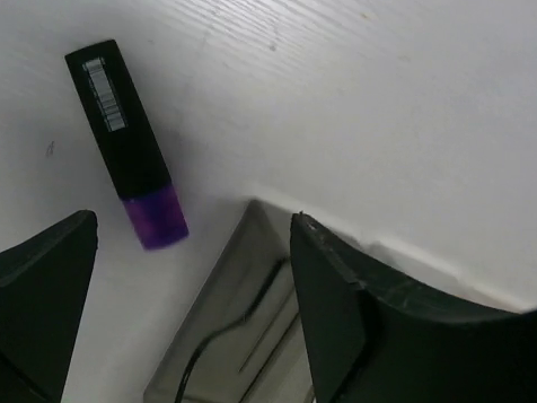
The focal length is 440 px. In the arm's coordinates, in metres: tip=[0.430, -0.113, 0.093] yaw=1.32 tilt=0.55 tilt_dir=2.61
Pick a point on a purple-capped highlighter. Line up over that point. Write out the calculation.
Purple-capped highlighter: pixel (100, 77)
Where the gripper would land: (171, 150)
Error right in the image ≈ -0.031 m
Error up in the image ≈ 0.039 m
Image right, in the arm's axes = (cos(yaw), sin(yaw)) = (cos(1.32), sin(1.32)) = (0.248, 0.969)
Image up, in the arm's axes = (-sin(yaw), cos(yaw)) = (-0.969, 0.248)
Move = error right × image right + error up × image up = -0.031 × (0.248, 0.969) + 0.039 × (-0.969, 0.248) = (-0.045, -0.020) m
New position = tip + move = (0.430, -0.113) + (-0.045, -0.020) = (0.385, -0.133) m
Distance to move = √((-0.045)² + (-0.020)²) = 0.049 m
Already lined up (within 0.02 m)? 0.049 ≥ 0.02, so no
